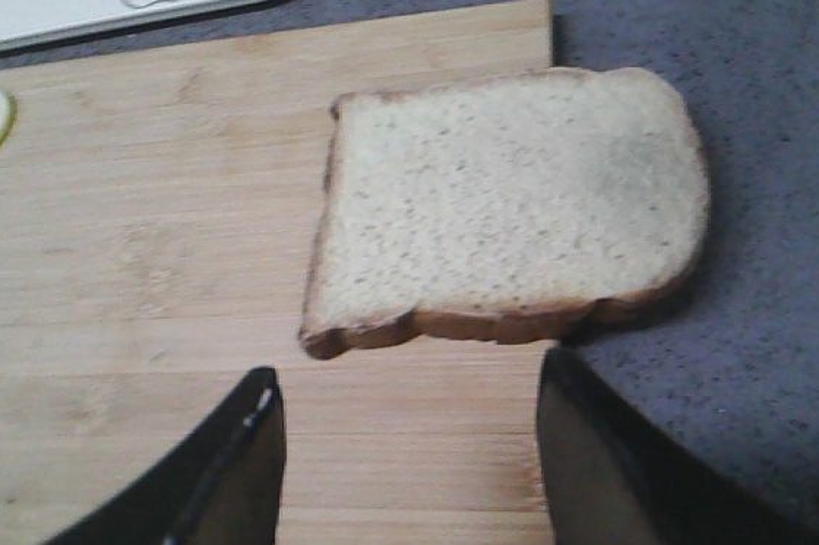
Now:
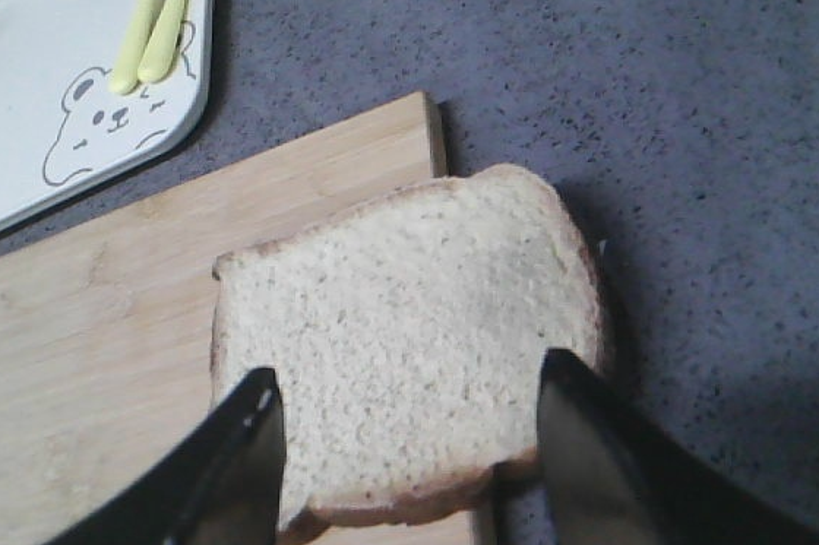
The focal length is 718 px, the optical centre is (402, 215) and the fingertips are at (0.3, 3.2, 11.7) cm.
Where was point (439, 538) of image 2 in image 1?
[524, 357]
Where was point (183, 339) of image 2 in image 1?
[281, 165]
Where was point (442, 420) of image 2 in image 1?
[552, 260]
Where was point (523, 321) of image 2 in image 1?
[638, 196]
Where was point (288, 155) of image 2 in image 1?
[401, 27]
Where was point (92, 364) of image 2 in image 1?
[179, 170]
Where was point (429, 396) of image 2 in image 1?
[542, 240]
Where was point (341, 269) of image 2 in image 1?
[465, 127]
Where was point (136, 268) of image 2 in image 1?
[233, 95]
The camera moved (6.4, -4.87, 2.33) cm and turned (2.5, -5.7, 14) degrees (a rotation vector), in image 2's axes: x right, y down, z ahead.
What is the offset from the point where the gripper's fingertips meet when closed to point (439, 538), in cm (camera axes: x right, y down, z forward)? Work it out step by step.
In image 1: (524, 357)
Lens distortion: small
With the camera's turn undone = (524, 357) rotated by (-2.5, 5.7, -14) degrees = (636, 350)
Shift in x = 636 − 439 = 197 px
Pixels from centre = 636 − 402 = 234 px
Depth = (focal length × move right − pixels from centre × move ahead) ÷ shift = (718 × 6.4 − 234 × 2.33) ÷ 197 = (4595.2 − 545.22) ÷ 197 = 4049.98 ÷ 197 = 20.6 cm
Right of the camera = (x − centre x) × depth ÷ focal length = (439 − 402) × 20.6 ÷ 718 = 1.1 cm
Down from the camera = (y − centre y) × depth ÷ focal length = (538 − 215) × 20.6 ÷ 718 = 9.3 cm
Offset = (right, down, depth) − fingertips = (1.1, 9.3, 20.6) − (0.3, 3.2, 11.7) = (0.8, 6.1, 8.9) cm
Is that point where the fingertips would close? no
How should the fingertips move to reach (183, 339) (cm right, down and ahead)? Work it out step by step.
In image 1: (281, 165)
Lens distortion: small
With the camera's turn undone = (281, 165) rotated by (-2.5, 5.7, -14) degrees = (348, 218)
Shift in x = 348 − 183 = 165 px
Pixels from centre = 348 − 402 = -54 px
Depth = (focal length × move right − pixels from centre × move ahead) ÷ shift = (718 × 6.4 − (-54) × 2.33) ÷ 165 = (4595.2 − (-125.82)) ÷ 165 = 4721.02 ÷ 165 = 28.6 cm
Right of the camera = (x − centre x) × depth ÷ focal length = (183 − 402) × 28.6 ÷ 718 = -8.7 cm
Down from the camera = (y − centre y) × depth ÷ focal length = (339 − 215) × 28.6 ÷ 718 = 4.9 cm
Offset = (right, down, depth) − fingertips = (-8.7, 4.9, 28.6) − (0.3, 3.2, 11.7) = (-9.0, 1.7, 16.9) cm
Is that point where the fingertips would close? no
